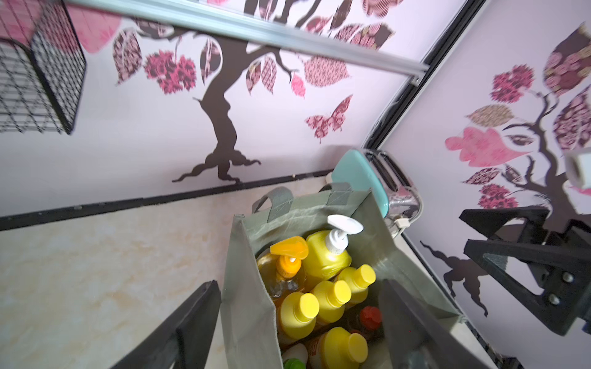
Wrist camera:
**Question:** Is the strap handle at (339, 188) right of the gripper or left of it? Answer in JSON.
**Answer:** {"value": "right"}

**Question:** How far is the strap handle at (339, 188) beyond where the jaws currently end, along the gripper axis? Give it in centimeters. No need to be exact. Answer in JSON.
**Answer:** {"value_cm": 24}

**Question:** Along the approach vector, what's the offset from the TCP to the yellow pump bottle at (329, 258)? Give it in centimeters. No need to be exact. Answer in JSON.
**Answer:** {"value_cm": 19}

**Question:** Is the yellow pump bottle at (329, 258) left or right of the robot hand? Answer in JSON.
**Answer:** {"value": "right"}

